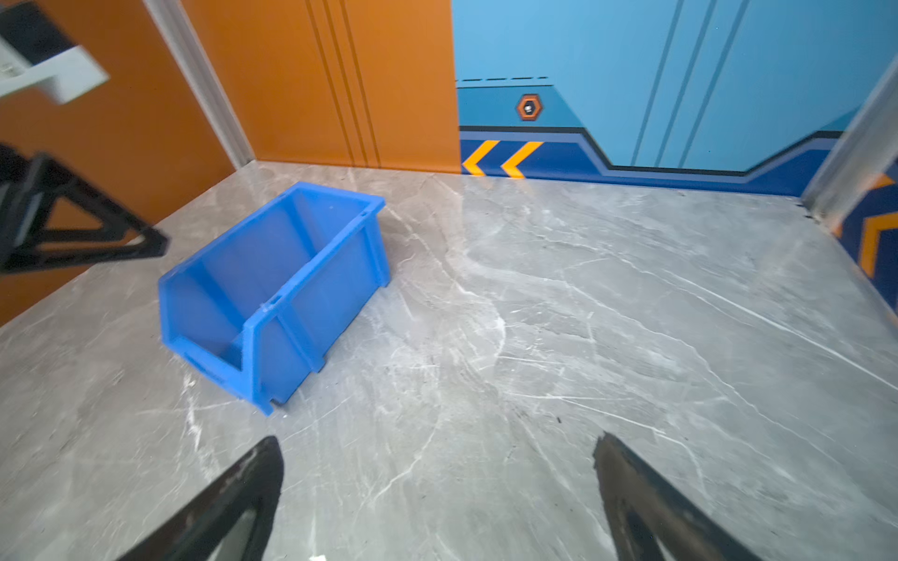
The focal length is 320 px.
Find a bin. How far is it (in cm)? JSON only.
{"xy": [312, 300], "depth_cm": 32.7}
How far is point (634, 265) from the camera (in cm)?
41.7
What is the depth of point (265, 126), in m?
0.797
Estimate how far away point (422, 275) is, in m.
0.449
